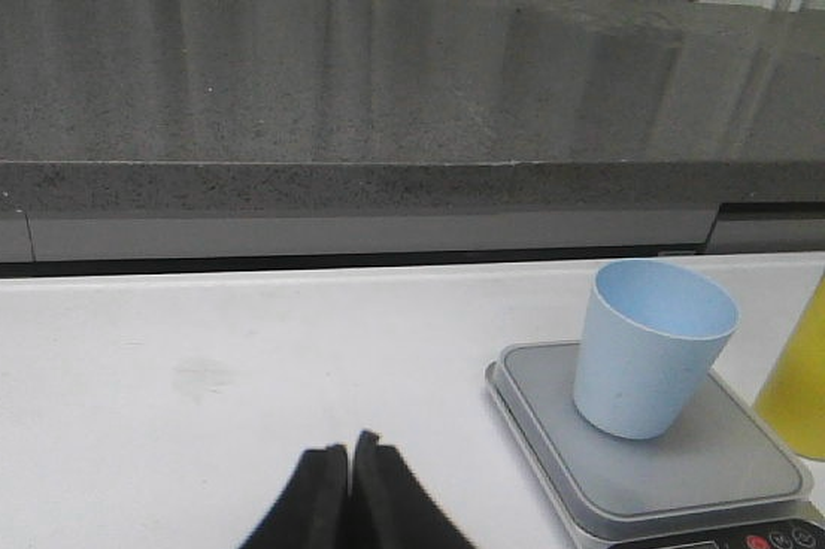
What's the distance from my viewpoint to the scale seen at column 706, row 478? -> 39.8 cm.
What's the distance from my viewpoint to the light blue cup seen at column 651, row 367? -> 37.7 cm.
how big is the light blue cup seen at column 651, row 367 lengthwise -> 10.0 cm.
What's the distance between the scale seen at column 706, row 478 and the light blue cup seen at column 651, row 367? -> 7.5 cm.
